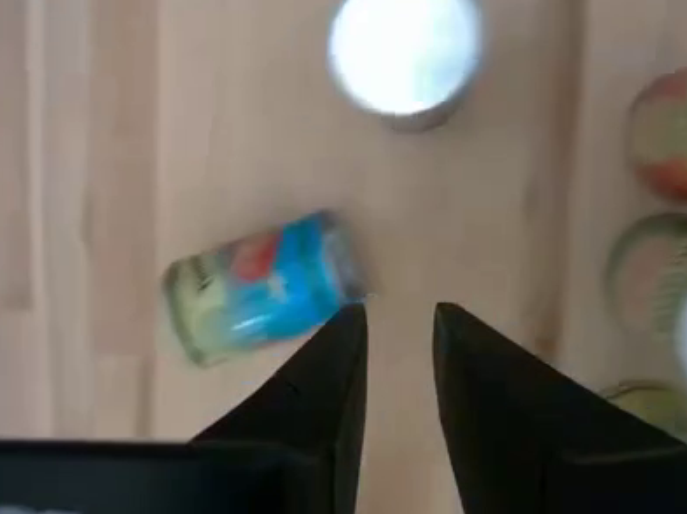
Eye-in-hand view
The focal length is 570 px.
To have a horizontal scan of the image reach the silver lid located at 406,21 only after the blue-labelled can located at 252,292, should it begin at the left or right edge?
Left.

If the silver lid located at 406,21 and the blue-labelled can located at 252,292 got mixed up and traded places, where would the blue-labelled can located at 252,292 sit relative to the silver lid located at 406,21 afterward, left or right?
Right.

Plotting raw top-origin pixel (x, y) centers on a standard y-up chart, which point sits nearer the chart's bottom, the blue-labelled can located at 252,292 or the silver lid located at 406,21?
The silver lid.

